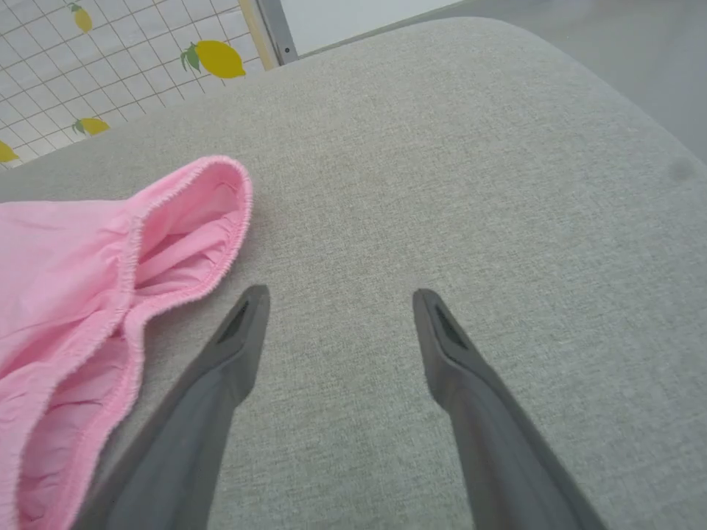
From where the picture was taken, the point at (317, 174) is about 23 cm away.
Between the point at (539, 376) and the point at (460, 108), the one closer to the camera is the point at (539, 376).
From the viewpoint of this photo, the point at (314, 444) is 14 cm away.
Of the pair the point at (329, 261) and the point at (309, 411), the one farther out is the point at (329, 261).
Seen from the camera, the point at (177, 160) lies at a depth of 26 cm.
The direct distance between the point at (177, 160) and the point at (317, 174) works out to 11 cm.
